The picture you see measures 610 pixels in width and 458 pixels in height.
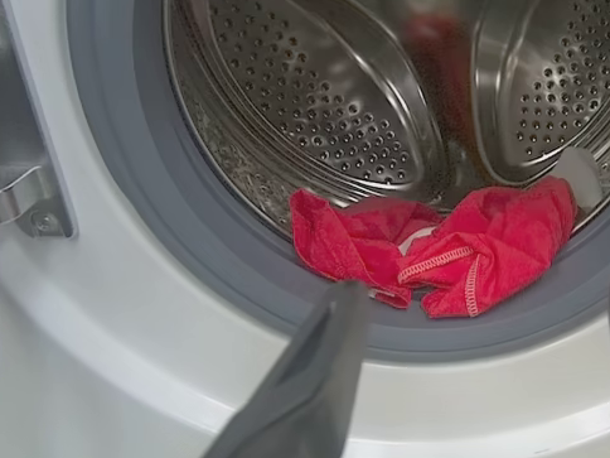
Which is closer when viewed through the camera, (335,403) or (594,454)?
(335,403)

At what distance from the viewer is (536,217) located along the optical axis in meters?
0.399

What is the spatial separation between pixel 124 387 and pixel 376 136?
1.329 feet

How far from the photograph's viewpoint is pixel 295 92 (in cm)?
70.9

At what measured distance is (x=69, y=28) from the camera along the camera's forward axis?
32.4 cm

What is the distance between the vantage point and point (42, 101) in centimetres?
34.6

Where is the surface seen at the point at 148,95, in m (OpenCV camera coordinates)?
(-0.075, -0.067, 0.345)

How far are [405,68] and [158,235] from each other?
0.388m

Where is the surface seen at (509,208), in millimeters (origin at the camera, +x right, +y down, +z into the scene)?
(144, -14, 422)

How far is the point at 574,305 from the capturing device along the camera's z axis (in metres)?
0.348

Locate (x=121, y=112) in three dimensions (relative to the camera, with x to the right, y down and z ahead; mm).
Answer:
(-86, -57, 339)

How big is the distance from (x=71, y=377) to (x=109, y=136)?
0.495 ft

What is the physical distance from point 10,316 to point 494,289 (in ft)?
0.903

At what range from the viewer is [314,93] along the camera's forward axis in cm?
70.5

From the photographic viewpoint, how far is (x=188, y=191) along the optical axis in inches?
14.59

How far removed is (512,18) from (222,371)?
17.21 inches

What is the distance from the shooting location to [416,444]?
41.8 cm

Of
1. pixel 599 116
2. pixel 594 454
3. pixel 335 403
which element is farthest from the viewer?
pixel 599 116

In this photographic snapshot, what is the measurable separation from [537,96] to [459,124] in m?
0.092

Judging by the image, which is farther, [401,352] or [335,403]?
[401,352]

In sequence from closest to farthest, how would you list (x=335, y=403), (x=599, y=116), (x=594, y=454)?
1. (x=335, y=403)
2. (x=594, y=454)
3. (x=599, y=116)

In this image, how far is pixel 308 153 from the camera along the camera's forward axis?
2.426ft

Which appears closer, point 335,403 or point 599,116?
point 335,403
